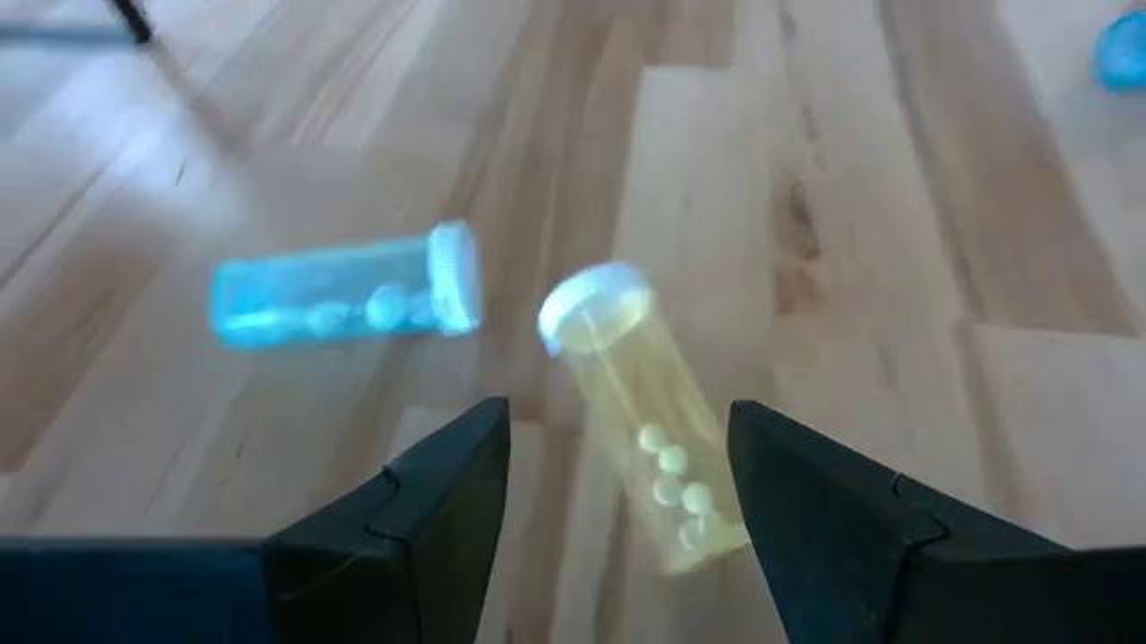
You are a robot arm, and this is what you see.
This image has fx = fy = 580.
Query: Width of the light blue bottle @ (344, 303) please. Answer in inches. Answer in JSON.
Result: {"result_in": 0.9}
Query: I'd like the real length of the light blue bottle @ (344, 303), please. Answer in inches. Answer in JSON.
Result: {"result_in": 2.6}
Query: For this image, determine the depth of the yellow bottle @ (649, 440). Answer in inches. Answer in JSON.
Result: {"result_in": 5.2}
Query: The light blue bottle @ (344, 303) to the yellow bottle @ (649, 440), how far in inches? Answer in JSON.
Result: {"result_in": 3.3}
